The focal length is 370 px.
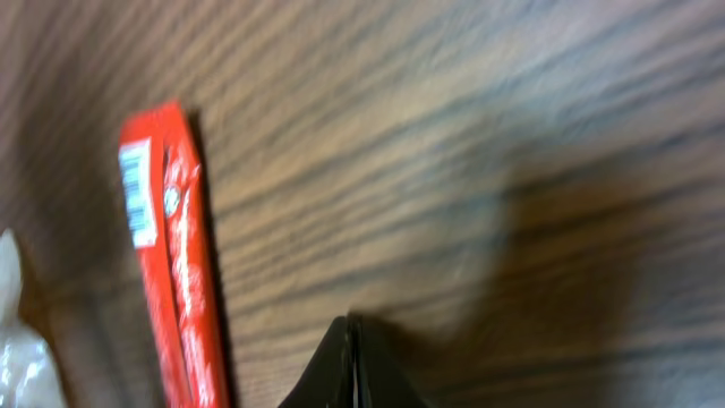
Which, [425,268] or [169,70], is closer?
[425,268]

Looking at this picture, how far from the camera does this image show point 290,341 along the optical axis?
10.9 centimetres

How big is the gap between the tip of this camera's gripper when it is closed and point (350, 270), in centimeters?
1.7

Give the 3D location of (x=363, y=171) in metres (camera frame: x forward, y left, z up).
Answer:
(0.095, -0.001, 0.008)

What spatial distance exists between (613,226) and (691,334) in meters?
0.024

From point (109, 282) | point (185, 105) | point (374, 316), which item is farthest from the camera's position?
point (109, 282)

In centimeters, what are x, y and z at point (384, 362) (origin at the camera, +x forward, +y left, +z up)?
(6.8, -0.5, -3.0)

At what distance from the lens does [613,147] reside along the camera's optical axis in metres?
0.073

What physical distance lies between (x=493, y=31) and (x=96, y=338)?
179 millimetres

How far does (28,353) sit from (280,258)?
0.443 feet

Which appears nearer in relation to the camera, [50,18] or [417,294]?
[417,294]

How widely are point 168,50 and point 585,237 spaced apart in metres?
0.132

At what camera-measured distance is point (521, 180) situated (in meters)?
0.080

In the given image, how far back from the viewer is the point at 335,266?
10.1 centimetres

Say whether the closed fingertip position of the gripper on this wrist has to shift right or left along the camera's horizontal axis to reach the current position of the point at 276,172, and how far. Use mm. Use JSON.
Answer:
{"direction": "left", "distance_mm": 24}

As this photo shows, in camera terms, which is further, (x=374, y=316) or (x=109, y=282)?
(x=109, y=282)

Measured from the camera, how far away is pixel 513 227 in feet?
0.268

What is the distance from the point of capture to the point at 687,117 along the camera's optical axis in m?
0.068

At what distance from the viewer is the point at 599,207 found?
0.245 feet

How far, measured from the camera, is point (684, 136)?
0.068 m

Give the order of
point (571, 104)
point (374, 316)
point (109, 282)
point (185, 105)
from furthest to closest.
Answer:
point (109, 282) → point (185, 105) → point (374, 316) → point (571, 104)

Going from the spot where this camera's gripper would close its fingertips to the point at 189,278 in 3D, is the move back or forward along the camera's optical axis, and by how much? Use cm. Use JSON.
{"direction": "forward", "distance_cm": 2.0}

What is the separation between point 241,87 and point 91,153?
78 millimetres

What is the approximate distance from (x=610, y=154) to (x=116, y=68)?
15.6cm

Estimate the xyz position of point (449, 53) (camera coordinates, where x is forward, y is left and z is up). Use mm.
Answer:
(85, -21, 34)

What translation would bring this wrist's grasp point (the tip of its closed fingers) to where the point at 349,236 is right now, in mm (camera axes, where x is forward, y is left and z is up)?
(4, 2, 26)

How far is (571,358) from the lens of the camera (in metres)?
0.079
